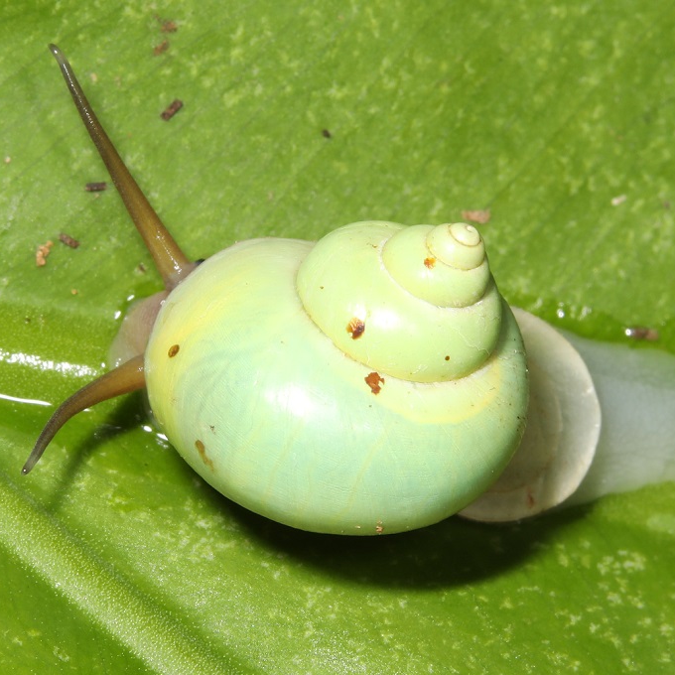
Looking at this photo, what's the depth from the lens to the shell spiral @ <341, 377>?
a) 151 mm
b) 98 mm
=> b
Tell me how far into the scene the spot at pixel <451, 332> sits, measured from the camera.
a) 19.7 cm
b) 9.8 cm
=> b
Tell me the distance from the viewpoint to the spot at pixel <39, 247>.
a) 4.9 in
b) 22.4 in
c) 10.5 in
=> a
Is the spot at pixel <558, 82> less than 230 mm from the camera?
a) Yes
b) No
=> a
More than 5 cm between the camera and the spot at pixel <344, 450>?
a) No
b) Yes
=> b
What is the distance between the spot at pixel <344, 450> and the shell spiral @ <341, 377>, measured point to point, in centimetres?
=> 0.5 cm
